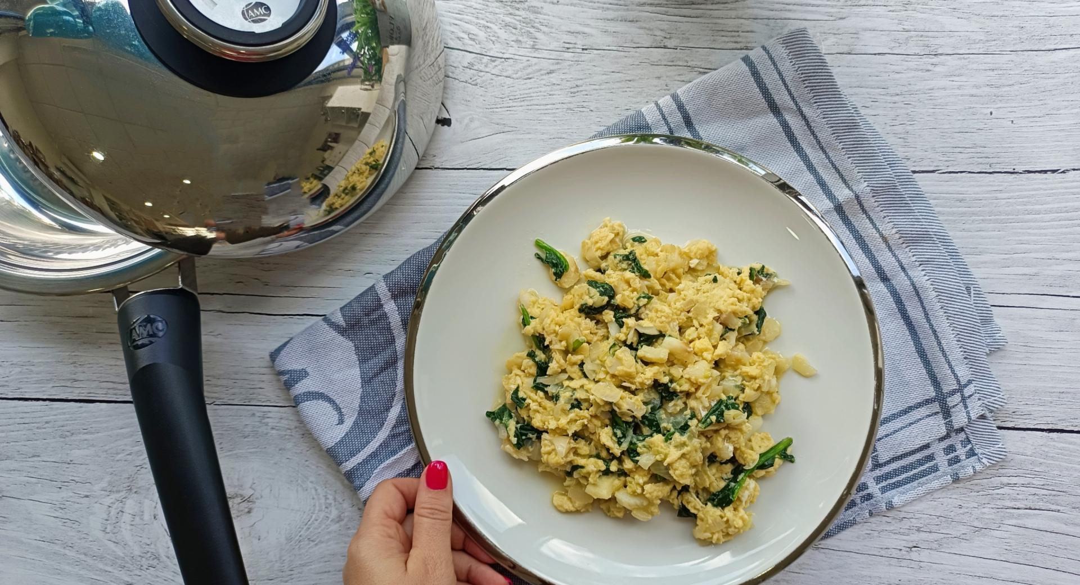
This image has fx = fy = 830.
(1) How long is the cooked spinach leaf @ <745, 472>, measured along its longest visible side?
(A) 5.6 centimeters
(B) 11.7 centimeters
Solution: (A) 5.6 centimeters
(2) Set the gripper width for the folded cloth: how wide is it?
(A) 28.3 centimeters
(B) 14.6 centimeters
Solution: (A) 28.3 centimeters
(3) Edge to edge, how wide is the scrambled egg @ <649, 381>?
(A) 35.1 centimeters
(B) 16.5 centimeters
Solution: (B) 16.5 centimeters
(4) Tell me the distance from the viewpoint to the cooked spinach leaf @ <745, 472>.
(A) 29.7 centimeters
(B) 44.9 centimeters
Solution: (B) 44.9 centimeters
